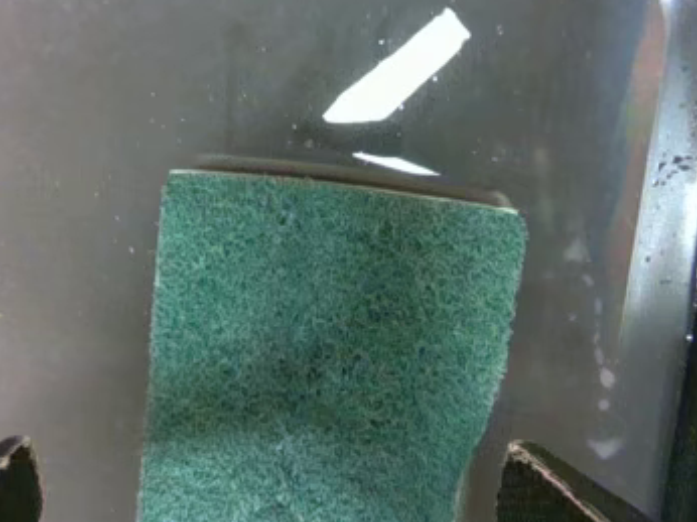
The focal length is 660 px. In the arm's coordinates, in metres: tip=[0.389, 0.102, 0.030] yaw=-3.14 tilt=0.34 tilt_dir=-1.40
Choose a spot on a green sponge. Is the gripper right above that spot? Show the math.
Green sponge: at (337, 287)
Going straight down, the gripper lands at: (268, 452)
Gap right in the image ≈ 0.010 m
Gap up in the image ≈ 0.026 m
Image right, in the arm's axes = (cos(yaw), sin(yaw)) = (cos(-3.14), sin(-3.14)) = (-1.000, -0.002)
Image up, in the arm's axes = (-sin(yaw), cos(yaw)) = (0.002, -1.000)
Move = gap right * image right + gap up * image up = 0.010 * (-1.000, -0.002) + 0.026 * (0.002, -1.000) = (-0.010, -0.026) m
New position = tip + move = (0.389, 0.102) + (-0.010, -0.026) = (0.379, 0.076) m
Length of the move = sqrt((-0.010)^2 + (-0.026)^2) = 0.028 m
Lined up (within 0.02 m)? 0.028 >= 0.02, so no
